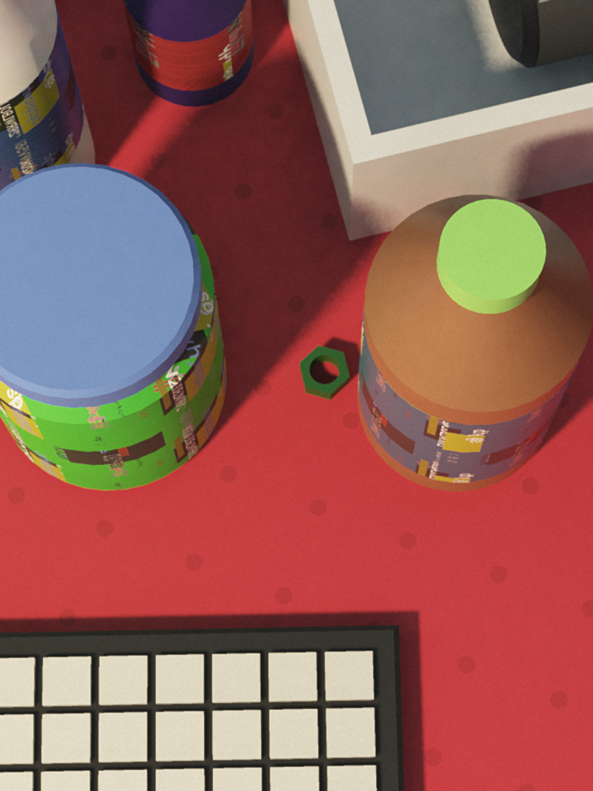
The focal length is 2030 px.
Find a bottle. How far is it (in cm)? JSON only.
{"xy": [469, 340], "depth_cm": 59.2}
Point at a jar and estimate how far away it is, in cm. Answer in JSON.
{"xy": [105, 327], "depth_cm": 60.8}
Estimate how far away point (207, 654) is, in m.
0.69
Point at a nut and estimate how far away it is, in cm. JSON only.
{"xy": [321, 357], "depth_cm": 72.2}
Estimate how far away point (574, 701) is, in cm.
69.6
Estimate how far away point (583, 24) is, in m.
0.71
